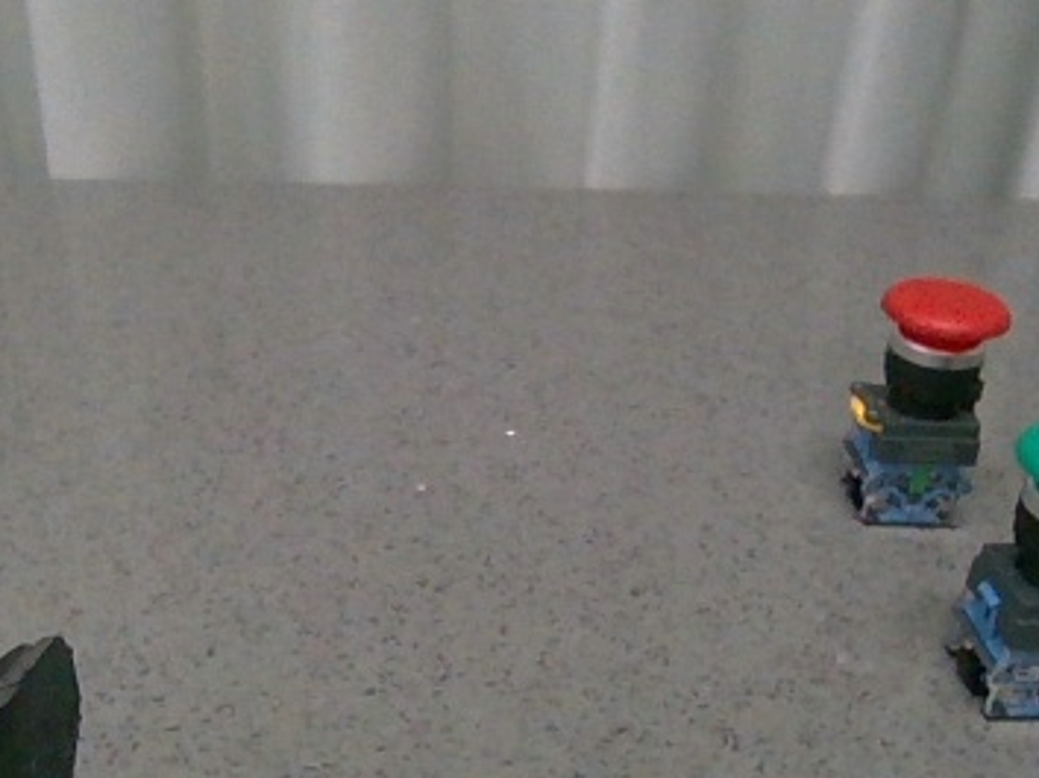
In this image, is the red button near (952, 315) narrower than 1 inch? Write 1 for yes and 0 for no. 0
